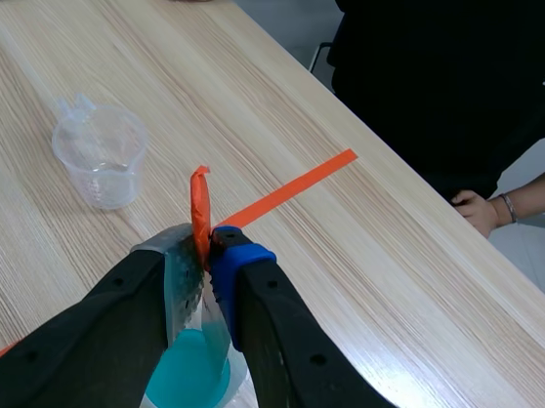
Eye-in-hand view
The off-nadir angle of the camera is 36 deg.
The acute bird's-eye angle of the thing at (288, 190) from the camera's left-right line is 40 deg.
